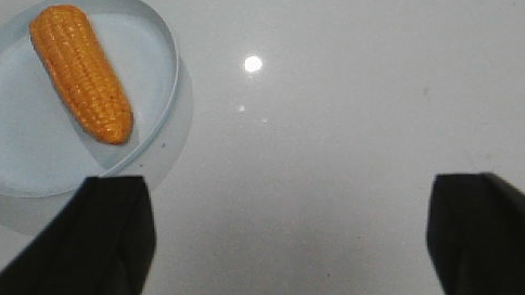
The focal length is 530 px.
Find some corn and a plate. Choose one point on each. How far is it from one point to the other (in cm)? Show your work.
Corn: pixel (62, 35), depth ≈ 41.0 cm
Plate: pixel (16, 139), depth ≈ 41.8 cm
Gap in the image plane ≈ 8.9 cm
Depth gap = 41.8 − 41.0 = 0.8 cm
Straight-line distance = √(gap in the image plane² + depth gap²) = √(8.9² + 0.8²) = 8.9 cm
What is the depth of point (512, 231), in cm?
9.0
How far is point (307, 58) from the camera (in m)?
0.423
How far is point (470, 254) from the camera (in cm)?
8.8
